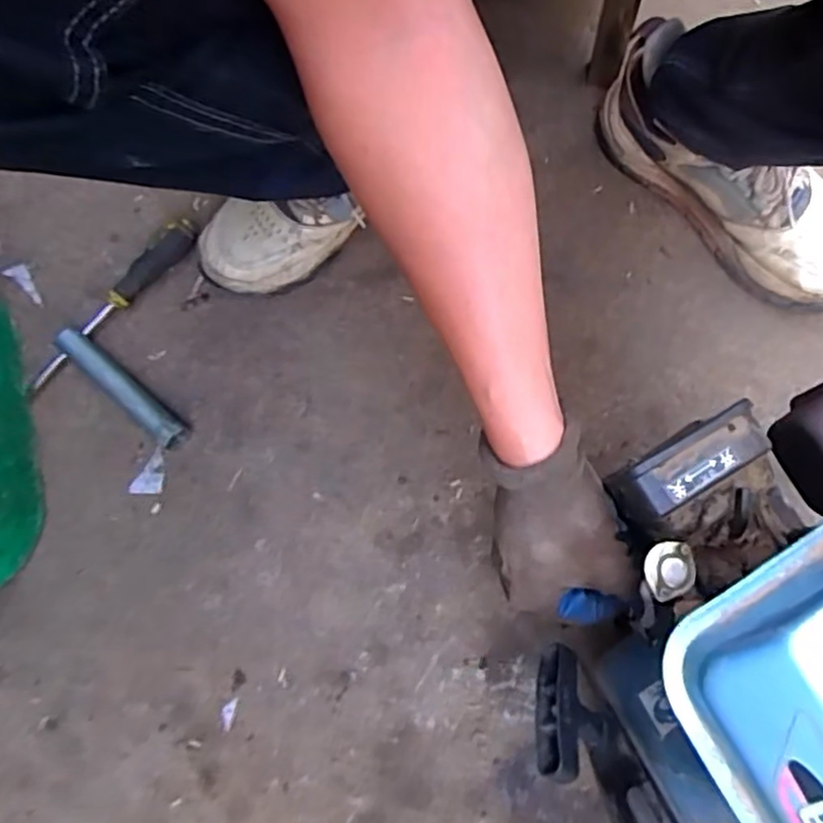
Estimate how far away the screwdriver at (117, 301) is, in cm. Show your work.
Opposite edges: (29, 383), (198, 224)
Real size across the line of sight: about 20.2 cm
Size in pixels = sqrt((198 - 29)^2 + (383 - 224)^2) = 232 px
Focal length: about 680 px
Distance from the camera = focal length * real size / size in pixels = 680 * 20.2 / 232 = 59.2 cm
